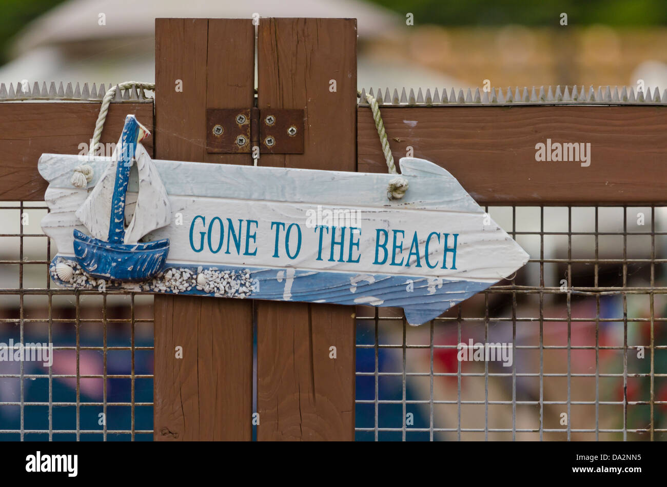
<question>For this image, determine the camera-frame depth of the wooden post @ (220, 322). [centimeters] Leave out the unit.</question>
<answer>72.5</answer>
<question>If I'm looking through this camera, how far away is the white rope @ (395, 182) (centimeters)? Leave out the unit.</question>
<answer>69.9</answer>
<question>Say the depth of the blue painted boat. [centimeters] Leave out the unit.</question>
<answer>69.7</answer>
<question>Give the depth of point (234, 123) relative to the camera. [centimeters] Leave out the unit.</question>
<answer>71.4</answer>
